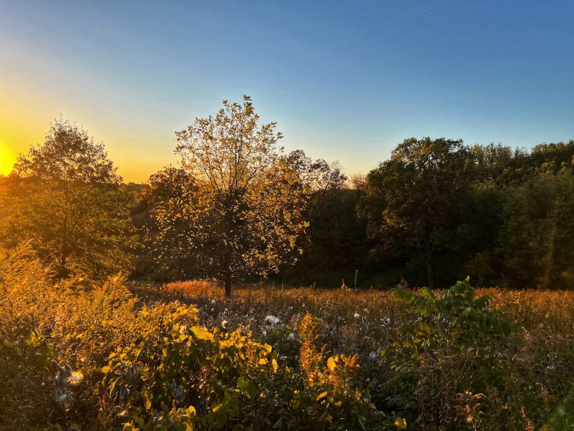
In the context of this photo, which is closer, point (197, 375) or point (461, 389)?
point (197, 375)

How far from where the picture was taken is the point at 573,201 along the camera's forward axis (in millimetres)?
26328

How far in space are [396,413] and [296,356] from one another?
126 cm

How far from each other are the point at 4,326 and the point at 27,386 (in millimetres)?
937

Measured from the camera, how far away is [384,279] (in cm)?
3297

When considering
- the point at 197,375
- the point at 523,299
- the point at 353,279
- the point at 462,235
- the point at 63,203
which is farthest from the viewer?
the point at 353,279

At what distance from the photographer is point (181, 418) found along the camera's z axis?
197 centimetres

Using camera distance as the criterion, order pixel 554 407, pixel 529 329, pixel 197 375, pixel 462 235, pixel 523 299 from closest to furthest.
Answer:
pixel 197 375, pixel 554 407, pixel 529 329, pixel 523 299, pixel 462 235

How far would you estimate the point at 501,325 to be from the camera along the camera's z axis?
3451 millimetres

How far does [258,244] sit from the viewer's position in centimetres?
1286

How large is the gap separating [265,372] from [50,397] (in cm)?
159

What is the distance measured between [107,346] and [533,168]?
49.8m

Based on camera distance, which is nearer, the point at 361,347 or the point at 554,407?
the point at 554,407

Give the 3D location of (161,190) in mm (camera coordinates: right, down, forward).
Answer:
(-5995, -1194, 16453)

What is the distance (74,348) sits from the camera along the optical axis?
332cm

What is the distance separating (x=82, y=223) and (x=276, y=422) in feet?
60.9

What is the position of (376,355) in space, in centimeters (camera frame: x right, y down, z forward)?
(111, 174, 429)

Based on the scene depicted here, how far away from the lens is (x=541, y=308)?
7.54m

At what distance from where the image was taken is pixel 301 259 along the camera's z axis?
35.1m

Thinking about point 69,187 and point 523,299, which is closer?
point 523,299

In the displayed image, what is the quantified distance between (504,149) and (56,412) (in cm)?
7476

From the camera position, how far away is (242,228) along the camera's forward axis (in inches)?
468

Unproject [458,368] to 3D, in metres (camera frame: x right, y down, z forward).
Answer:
(1.61, 1.44, 3.24)
